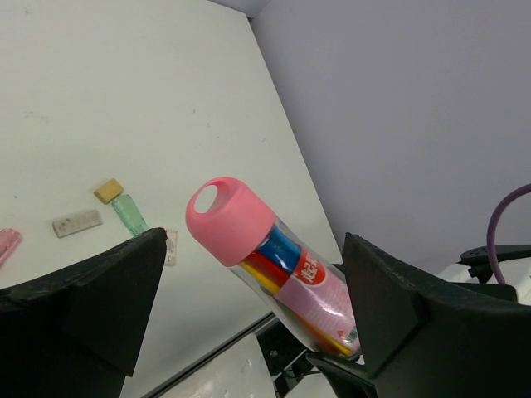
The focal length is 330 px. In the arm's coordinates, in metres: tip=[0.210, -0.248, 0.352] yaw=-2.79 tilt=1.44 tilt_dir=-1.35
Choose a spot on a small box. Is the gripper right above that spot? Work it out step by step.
Small box: pixel (111, 188)
Where the gripper would land: (53, 319)
Gap right in the picture ≈ 0.020 m
Gap up in the picture ≈ 0.174 m
Picture right, in the arm's axes = (cos(yaw), sin(yaw)) = (cos(-2.79), sin(-2.79)) = (-0.939, -0.344)
Picture up, in the arm's axes = (-sin(yaw), cos(yaw)) = (0.344, -0.939)
Move = gap right × picture right + gap up × picture up = 0.020 × (-0.939, -0.344) + 0.174 × (0.344, -0.939) = (0.041, -0.170) m
Goal = tip + move = (0.210, -0.248) + (0.041, -0.170) = (0.251, -0.418) m
Distance to move = √(0.041² + (-0.170)²) = 0.175 m
Lined up (within 0.02 m)? 0.175 ≥ 0.02, so no
